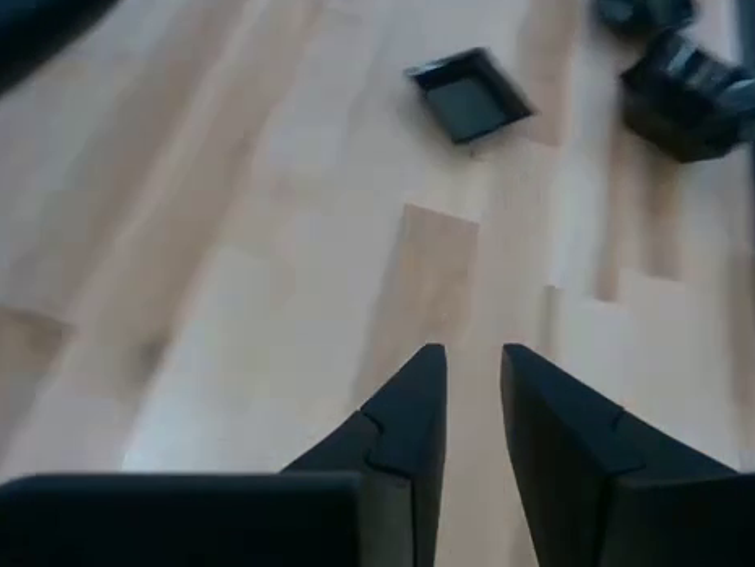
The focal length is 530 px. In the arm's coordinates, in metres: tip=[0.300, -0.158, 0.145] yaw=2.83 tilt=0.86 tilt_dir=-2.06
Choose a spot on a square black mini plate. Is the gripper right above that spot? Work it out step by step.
Square black mini plate: at (474, 101)
Where the gripper would land: (388, 476)
Gap right in the image ≈ 0.046 m
Gap up in the image ≈ 0.228 m
Image right, in the arm's axes = (cos(yaw), sin(yaw)) = (cos(2.83), sin(2.83)) = (-0.952, 0.307)
Image up, in the arm's axes = (-sin(yaw), cos(yaw)) = (-0.307, -0.952)
Move = gap right × image right + gap up × image up = 0.046 × (-0.952, 0.307) + 0.228 × (-0.307, -0.952) = (-0.114, -0.203) m
Goal = tip + move = (0.300, -0.158) + (-0.114, -0.203) = (0.186, -0.361) m
Distance to move = √((-0.114)² + (-0.203)²) = 0.233 m
Lined up (within 0.02 m)? 0.233 ≥ 0.02, so no
